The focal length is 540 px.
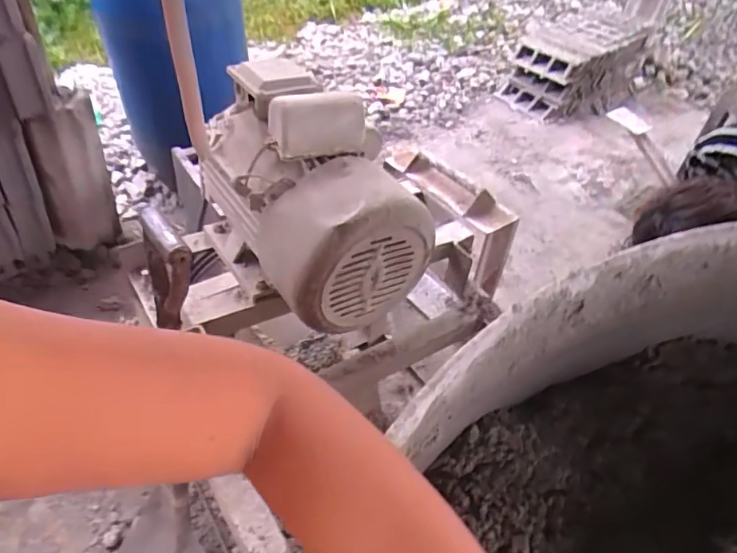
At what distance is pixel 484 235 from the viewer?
155.6 centimetres

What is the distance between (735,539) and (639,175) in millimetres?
2382

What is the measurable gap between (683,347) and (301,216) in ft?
1.802

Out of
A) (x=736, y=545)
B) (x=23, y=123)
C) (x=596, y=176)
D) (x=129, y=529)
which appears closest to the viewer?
(x=736, y=545)

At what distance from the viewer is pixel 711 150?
1.114 meters

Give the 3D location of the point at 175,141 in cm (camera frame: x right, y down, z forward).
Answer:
(-67.7, -47.3, 185.6)

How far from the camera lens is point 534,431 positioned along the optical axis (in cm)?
66.9

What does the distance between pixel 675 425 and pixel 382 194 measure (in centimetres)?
46.6

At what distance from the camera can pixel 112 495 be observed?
1.338 metres

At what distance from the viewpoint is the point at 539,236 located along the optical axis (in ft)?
7.470

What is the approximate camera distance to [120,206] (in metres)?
2.217

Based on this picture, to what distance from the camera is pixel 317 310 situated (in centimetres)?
79.3

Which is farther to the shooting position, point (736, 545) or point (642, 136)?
point (642, 136)

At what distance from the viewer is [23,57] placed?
4.607 ft

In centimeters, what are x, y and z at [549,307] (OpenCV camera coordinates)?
(17.0, 2.9, 52.7)

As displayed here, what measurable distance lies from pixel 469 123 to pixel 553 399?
231.6cm

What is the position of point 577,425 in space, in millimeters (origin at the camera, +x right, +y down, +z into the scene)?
(259, 185, 696)

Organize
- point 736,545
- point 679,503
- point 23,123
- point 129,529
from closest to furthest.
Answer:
point 736,545, point 679,503, point 129,529, point 23,123

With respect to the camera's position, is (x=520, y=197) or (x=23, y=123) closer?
(x=23, y=123)

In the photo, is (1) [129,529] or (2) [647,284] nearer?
(2) [647,284]

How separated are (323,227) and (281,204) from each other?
0.087m

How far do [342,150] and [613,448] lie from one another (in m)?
0.557

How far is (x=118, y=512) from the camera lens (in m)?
1.306
